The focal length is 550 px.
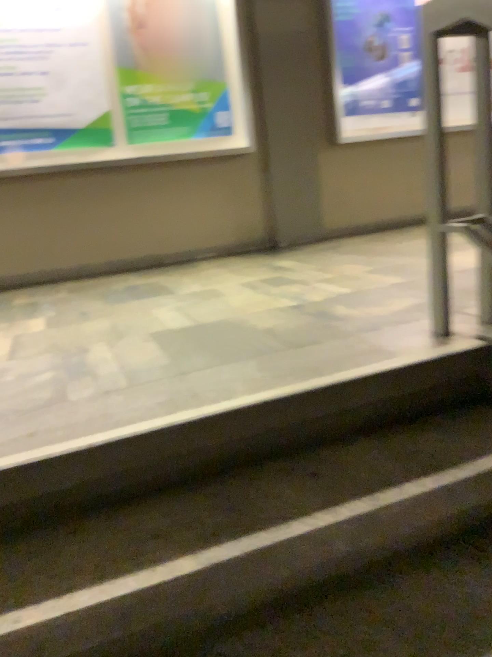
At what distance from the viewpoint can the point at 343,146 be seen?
14.9 feet

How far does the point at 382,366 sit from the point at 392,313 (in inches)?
23.5

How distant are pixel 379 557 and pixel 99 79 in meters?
3.74

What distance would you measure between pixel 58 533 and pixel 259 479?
17.2 inches

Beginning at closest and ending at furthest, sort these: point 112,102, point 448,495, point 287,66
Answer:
point 448,495 < point 112,102 < point 287,66

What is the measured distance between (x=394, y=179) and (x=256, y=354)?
3608 mm

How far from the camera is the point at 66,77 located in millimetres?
3820

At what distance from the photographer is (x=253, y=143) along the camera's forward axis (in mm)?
4324

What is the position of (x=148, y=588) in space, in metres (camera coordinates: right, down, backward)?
(-0.17, 0.46, -0.95)

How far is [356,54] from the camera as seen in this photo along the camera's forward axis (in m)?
4.50

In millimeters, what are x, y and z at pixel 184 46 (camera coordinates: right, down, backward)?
(-443, -2015, -4039)

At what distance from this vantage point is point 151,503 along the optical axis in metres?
1.20

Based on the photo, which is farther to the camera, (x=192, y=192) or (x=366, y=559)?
(x=192, y=192)

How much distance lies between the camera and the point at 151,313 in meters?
2.41

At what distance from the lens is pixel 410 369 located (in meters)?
1.39

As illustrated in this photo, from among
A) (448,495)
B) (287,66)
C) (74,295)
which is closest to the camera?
(448,495)

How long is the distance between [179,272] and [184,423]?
252 centimetres

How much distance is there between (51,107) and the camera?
3.82 m

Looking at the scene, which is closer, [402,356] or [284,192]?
[402,356]

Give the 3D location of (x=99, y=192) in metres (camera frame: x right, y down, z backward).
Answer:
(-1.07, -0.95, -4.06)

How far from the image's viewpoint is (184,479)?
4.18 feet

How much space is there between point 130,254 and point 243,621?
341 centimetres

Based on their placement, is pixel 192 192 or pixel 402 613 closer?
pixel 402 613
